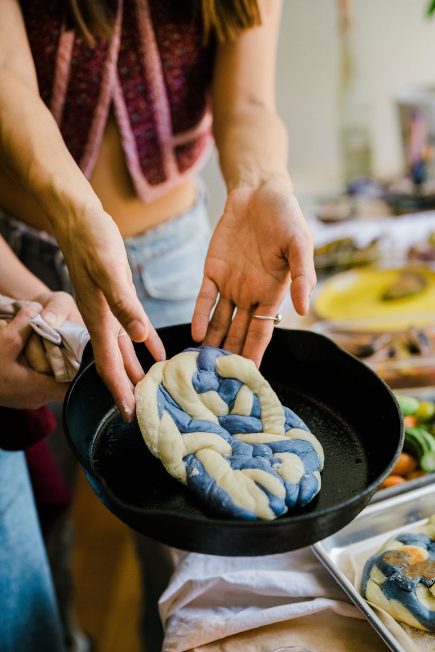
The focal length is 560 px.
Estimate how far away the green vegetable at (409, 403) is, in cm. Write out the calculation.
Edge pixels: (398, 402), (419, 402)
Actual size: about 3.7 cm
Apparent size = 419 - 398 = 21 px
Distance from the camera = focal length * actual size / apparent size = 560 * 3.7 / 21 = 98.7 cm
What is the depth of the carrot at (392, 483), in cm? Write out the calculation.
Edge pixels: (380, 486), (404, 479)
Actual size: about 3.7 cm
Apparent size = sqrt((404 - 380)^2 + (486 - 479)^2) = 25 px
Distance from the camera = focal length * actual size / apparent size = 560 * 3.7 / 25 = 82.9 cm
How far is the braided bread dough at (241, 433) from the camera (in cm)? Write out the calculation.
Edge pixels: (158, 362), (286, 513)
Actual size: about 23.5 cm
Apparent size = sqrt((286 - 158)^2 + (513 - 362)^2) = 198 px
Distance from the camera = focal length * actual size / apparent size = 560 * 23.5 / 198 = 66.5 cm
